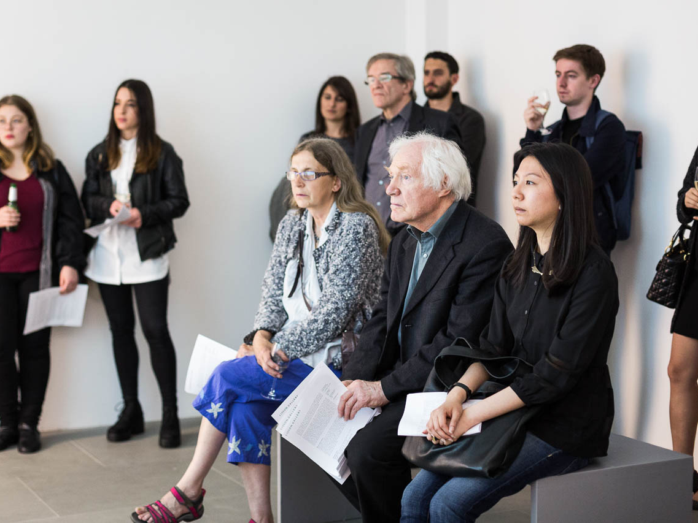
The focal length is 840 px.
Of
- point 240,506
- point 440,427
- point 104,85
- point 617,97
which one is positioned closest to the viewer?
point 440,427

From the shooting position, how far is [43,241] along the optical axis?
430 centimetres

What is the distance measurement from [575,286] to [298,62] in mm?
3350

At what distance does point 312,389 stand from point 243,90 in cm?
287

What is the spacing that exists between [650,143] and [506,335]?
1787 mm

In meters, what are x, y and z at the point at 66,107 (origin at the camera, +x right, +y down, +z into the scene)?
(-1.54, -0.84, 4.58)

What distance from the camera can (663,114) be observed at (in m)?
3.66

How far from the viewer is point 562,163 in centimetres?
224

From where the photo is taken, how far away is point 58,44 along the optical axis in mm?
4530

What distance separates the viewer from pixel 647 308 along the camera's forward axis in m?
3.76

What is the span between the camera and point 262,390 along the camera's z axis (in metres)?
2.84

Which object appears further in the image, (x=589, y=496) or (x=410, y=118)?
(x=410, y=118)

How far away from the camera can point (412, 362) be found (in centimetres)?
256

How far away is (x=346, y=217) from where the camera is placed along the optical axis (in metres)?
3.03

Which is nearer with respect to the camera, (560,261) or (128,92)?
(560,261)

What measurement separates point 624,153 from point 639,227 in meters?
0.37

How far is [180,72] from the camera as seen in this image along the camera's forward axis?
4819 mm

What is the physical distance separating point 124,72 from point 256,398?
258cm

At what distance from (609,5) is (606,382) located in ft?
7.69

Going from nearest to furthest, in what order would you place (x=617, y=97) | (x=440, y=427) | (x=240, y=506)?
(x=440, y=427)
(x=240, y=506)
(x=617, y=97)

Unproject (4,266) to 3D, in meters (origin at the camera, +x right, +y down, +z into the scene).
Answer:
(-1.72, 0.02, 4.19)

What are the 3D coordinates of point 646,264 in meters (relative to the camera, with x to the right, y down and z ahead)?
(1.32, 0.01, 3.78)

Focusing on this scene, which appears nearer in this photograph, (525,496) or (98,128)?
(525,496)
